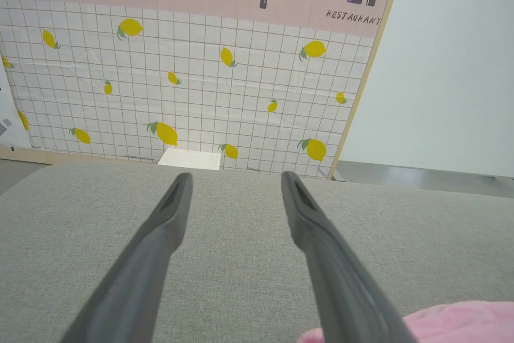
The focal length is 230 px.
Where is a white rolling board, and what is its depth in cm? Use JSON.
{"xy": [200, 160], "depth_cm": 88.8}
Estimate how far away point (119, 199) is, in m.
0.327
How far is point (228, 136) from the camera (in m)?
0.904
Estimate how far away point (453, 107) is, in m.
0.984
